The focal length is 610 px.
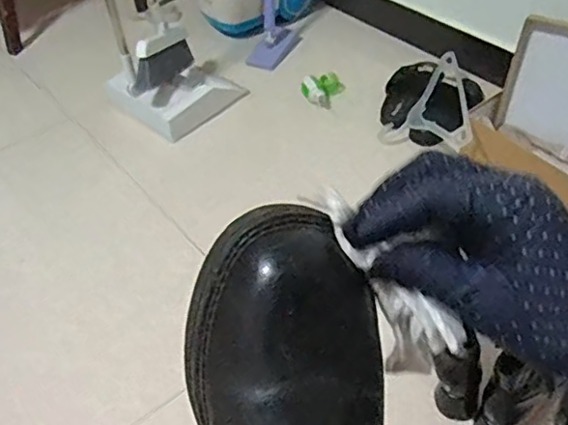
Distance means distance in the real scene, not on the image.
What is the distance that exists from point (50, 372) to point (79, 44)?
1077mm

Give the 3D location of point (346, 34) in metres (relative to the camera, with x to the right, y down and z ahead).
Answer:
(0.181, -0.518, 1.763)

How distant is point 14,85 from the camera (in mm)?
2151

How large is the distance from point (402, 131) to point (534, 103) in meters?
0.285

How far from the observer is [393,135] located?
139.5 cm

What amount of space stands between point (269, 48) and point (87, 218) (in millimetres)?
705

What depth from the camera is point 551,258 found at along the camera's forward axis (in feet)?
0.823

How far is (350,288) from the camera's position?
11.83 inches

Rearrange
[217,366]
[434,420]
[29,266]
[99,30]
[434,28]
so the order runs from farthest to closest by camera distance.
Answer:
1. [99,30]
2. [434,28]
3. [29,266]
4. [434,420]
5. [217,366]

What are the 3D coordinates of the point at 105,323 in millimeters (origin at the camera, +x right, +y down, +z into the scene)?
(-322, 200, 1094)

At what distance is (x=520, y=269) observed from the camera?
255 millimetres

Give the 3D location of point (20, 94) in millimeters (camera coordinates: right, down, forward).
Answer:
(-944, -424, 2173)

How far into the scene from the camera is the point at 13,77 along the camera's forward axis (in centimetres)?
213.7

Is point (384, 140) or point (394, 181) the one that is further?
point (384, 140)

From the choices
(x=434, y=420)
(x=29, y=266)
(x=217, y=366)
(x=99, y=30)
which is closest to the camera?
(x=217, y=366)

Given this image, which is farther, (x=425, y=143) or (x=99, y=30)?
(x=99, y=30)

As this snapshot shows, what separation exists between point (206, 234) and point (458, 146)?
1.802 feet

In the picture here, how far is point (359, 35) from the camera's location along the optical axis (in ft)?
5.765

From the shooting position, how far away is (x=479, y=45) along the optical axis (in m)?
1.497

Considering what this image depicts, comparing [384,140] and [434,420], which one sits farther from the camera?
[384,140]

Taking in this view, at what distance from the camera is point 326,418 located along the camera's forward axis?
0.278m

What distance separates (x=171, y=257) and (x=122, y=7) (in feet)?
3.258

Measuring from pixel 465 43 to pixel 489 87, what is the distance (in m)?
0.133
